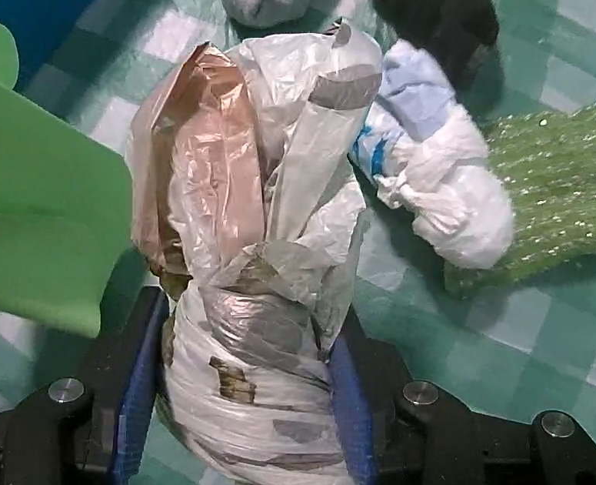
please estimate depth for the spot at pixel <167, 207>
Approximately 10.2cm.
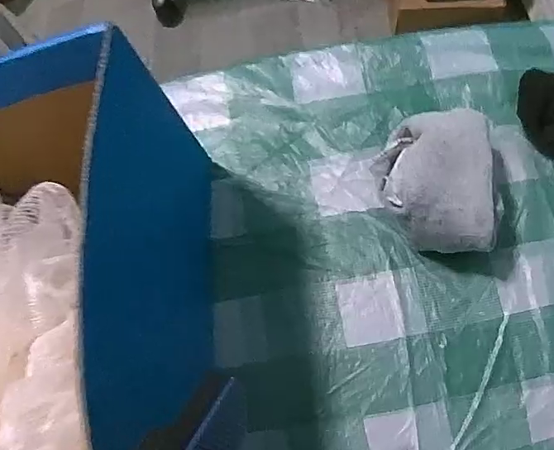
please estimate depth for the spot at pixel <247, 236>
Approximately 24.0cm.
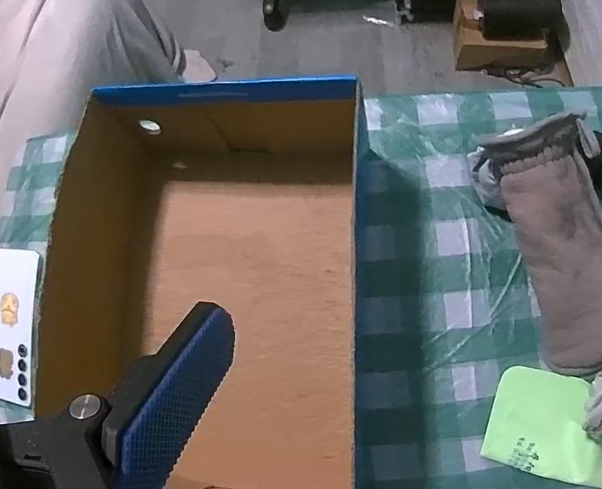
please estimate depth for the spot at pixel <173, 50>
Approximately 130.3cm.
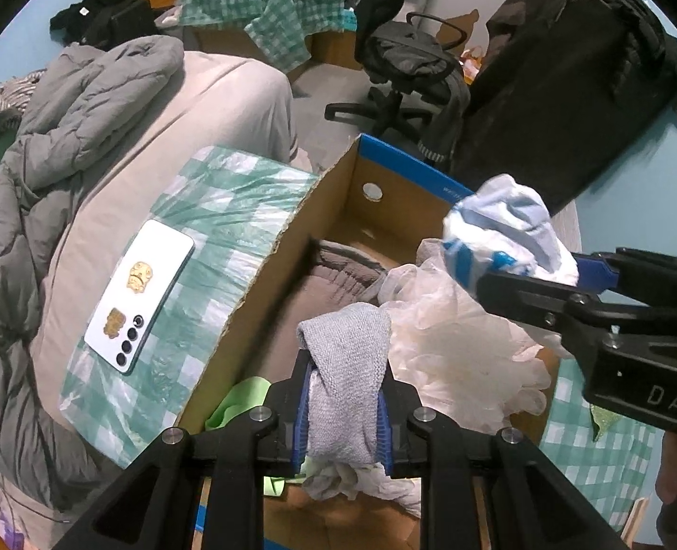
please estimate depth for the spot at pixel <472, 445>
Approximately 6.8cm.
